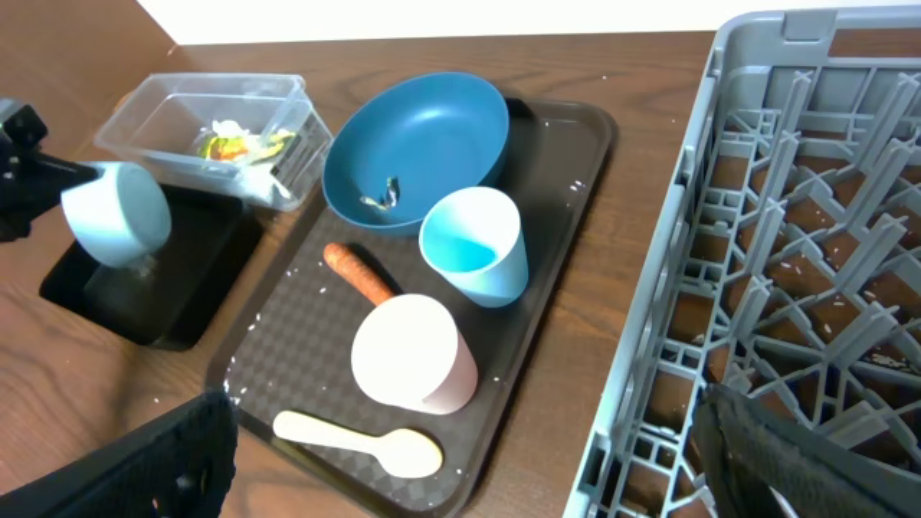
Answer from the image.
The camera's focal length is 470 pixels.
**Question:** Facing the lens head-on, would the black tray near (x=282, y=371) be off to your left or right?
**Answer:** Right.

**Question:** If this image were projected onto a see-through screen, is the black tray near (x=282, y=371) on the right or left for viewers on the projector's side?
**Answer:** Left.

